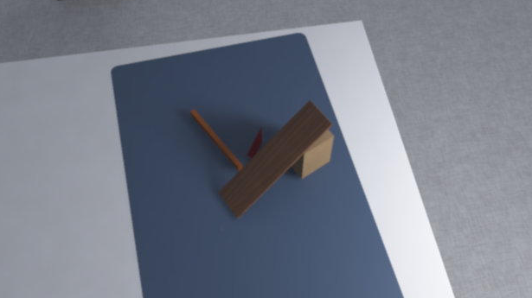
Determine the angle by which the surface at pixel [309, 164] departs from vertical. 0°
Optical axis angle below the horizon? 58°
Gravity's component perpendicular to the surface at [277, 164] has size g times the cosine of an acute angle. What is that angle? 32°
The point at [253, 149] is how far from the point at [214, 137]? 87 mm
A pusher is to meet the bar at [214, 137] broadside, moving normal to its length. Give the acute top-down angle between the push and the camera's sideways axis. 37°
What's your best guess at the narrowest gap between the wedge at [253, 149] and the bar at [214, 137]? 25 mm
